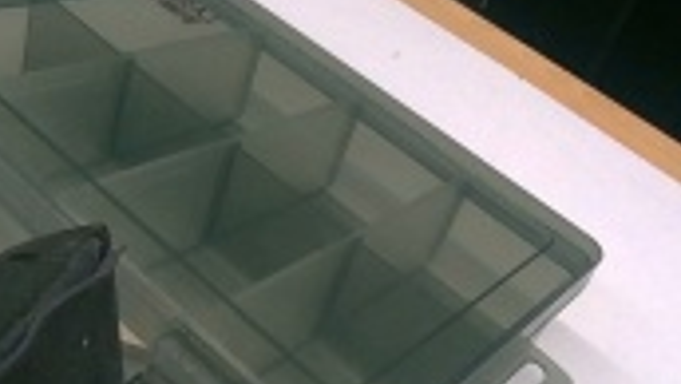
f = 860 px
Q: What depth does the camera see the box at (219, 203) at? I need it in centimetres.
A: 27
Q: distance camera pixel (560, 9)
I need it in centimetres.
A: 207
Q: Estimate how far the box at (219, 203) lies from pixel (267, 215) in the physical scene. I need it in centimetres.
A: 2
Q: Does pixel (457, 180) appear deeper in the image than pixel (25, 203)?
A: yes
